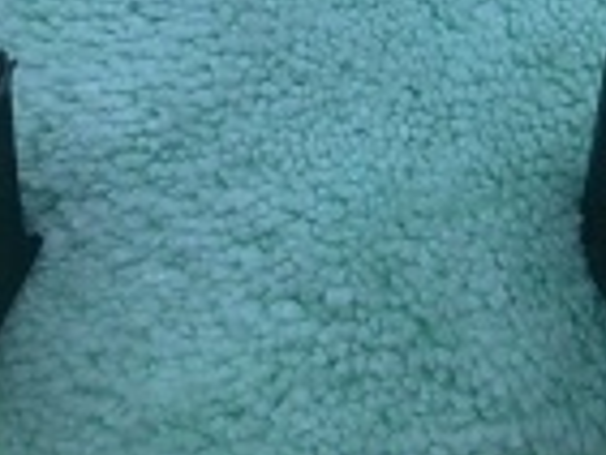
the spot at pixel (169, 319) observed depth: 89mm
the spot at pixel (92, 362) observed depth: 87mm
the spot at pixel (573, 328) observed depth: 92mm
the spot at pixel (354, 358) observed depth: 90mm
the spot at pixel (522, 126) observed depth: 98mm
the spot at pixel (62, 70) observed depth: 95mm
range the spot at pixel (354, 358) to the spot at pixel (406, 272): 10mm
